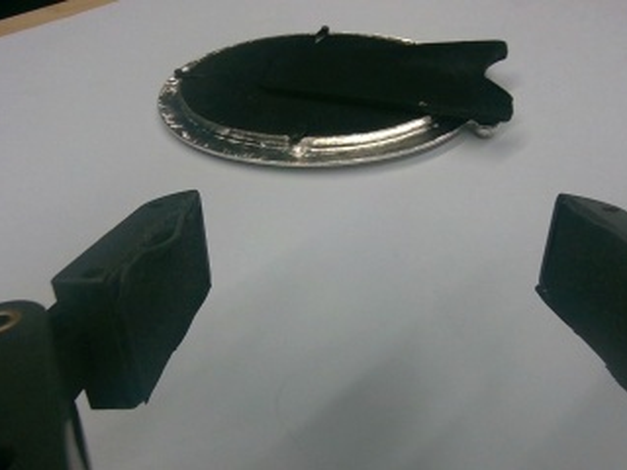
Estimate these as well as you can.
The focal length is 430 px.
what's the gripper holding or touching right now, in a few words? nothing, the jaws are empty
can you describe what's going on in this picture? two dark gripper fingers are open over a plain pale surface. beyond them lies an oval object with a shiny silver rim and a black back, with a black flap that has a notched end sticking out to the right. it looks like a small picture frame or mirror lying face down.
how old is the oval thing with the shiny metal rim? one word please unknown
Depth of the spot at pixel (547,396) from the viewer in inches? Answer in JSON. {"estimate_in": 4.6}
